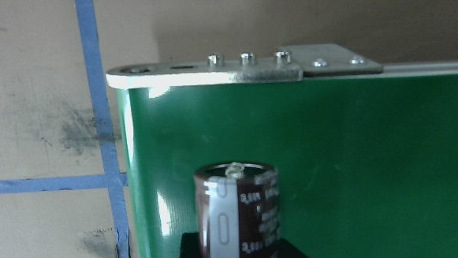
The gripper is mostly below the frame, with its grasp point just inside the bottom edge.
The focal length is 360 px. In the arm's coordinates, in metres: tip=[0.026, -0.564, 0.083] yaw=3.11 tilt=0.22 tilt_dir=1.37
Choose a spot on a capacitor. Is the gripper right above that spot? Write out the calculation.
Capacitor: at (236, 193)
Going straight down, the gripper lands at: (231, 170)
Gap right in the image ≈ -0.001 m
Gap up in the image ≈ 0.047 m, ignoring height (the point only appears below the landing spot because of the viewpoint)
Image right, in the arm's axes = (cos(yaw), sin(yaw)) = (cos(3.11), sin(3.11)) = (-1.000, 0.032)
Image up, in the arm's axes = (-sin(yaw), cos(yaw)) = (-0.032, -1.000)
Move = gap right · image right + gap up · image up = -0.001 · (-1.000, 0.032) + 0.047 · (-0.032, -1.000) = (-0.001, -0.047) m
New position = tip + move = (0.026, -0.564) + (-0.001, -0.047) = (0.025, -0.611) m
Length of the move = √((-0.001)² + (-0.047)²) = 0.047 m
Lined up (within 0.02 m)? 0.047 ≥ 0.02, so no
